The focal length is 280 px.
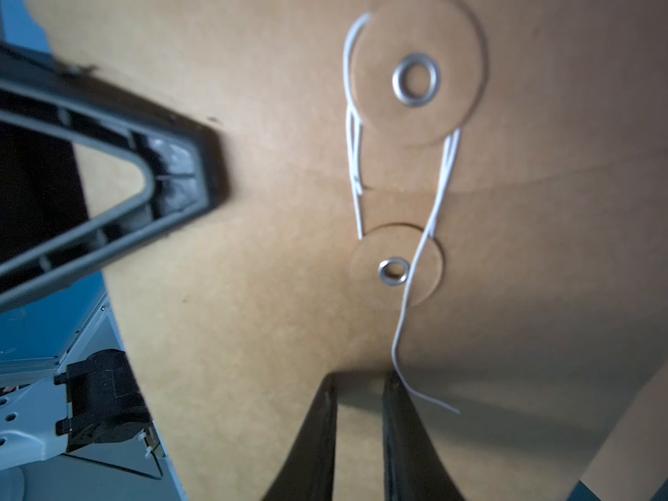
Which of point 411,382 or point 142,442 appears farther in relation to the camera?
point 142,442

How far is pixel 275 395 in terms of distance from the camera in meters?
0.10

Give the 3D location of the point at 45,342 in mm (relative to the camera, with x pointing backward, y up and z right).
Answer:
(-628, -172, -579)

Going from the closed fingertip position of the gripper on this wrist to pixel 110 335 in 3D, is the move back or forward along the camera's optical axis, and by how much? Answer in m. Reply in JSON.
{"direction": "forward", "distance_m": 0.499}

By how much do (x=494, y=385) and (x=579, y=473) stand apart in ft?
0.18

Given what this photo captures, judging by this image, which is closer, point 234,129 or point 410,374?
point 234,129

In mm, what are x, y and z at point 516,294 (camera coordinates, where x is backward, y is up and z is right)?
(-74, -11, 50)

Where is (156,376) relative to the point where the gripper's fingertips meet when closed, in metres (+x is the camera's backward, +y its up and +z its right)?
(-0.002, 0.007, -0.066)

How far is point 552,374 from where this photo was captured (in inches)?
3.35

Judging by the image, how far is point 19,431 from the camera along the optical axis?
29.0cm

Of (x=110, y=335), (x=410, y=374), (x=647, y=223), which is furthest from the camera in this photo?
(x=110, y=335)

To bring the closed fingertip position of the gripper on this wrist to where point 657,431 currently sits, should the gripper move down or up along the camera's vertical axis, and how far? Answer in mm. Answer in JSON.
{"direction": "down", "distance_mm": 91}

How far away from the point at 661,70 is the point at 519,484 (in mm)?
130

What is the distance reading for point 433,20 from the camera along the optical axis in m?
0.05

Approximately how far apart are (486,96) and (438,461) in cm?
7.5

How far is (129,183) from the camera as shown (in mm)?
68

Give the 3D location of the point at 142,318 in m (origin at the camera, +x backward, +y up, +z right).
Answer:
(-0.091, -0.019, -0.057)

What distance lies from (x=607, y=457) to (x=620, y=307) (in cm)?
26.0

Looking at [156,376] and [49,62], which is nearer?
[49,62]

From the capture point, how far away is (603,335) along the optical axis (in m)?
0.08

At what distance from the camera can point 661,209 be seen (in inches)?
2.29

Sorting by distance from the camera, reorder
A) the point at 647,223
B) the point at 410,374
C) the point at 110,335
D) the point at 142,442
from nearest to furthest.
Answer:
the point at 647,223 < the point at 410,374 < the point at 142,442 < the point at 110,335

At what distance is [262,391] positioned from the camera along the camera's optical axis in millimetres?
99

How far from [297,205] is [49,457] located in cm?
40.6

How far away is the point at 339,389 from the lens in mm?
97

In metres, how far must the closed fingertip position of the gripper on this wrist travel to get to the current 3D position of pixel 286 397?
0.02
